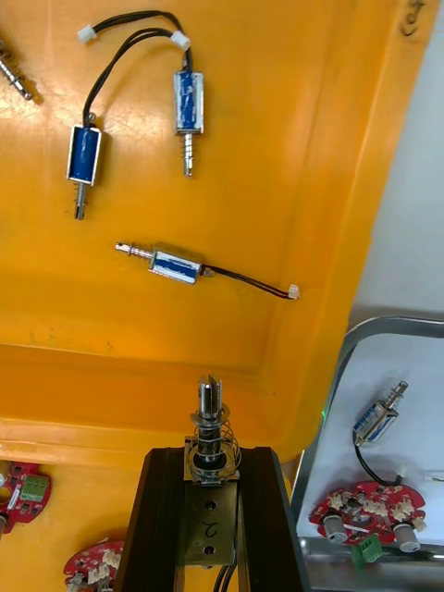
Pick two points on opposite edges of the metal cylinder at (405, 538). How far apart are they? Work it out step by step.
True size ≈ 1.5 cm
Edges: (397, 542), (414, 534)
Apparent size = √((414 - 397)² + (542 - 534)²) = 19 px
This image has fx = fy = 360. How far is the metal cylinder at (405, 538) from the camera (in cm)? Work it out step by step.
Depth = focal length × true size / apparent size = 360 × 1.5 / 19 = 28.4 cm
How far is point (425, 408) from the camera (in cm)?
28.0
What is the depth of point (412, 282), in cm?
24.7
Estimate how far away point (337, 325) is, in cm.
18.1
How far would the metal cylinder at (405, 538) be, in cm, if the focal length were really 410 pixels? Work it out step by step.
Depth = focal length × true size / apparent size = 410 × 1.5 / 19 = 32.4 cm
